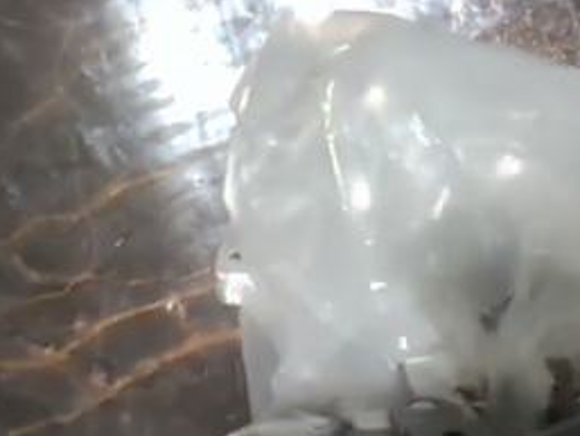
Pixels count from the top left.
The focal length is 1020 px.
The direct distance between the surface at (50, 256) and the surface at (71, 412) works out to 4.2 centimeters.
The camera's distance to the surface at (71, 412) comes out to 28.1 centimeters.
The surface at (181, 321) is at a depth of 27.6 centimeters.
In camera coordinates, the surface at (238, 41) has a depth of 26.8 centimeters.
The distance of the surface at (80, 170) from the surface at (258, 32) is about 6.0 centimeters.
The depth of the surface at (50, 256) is 27.7 centimeters.
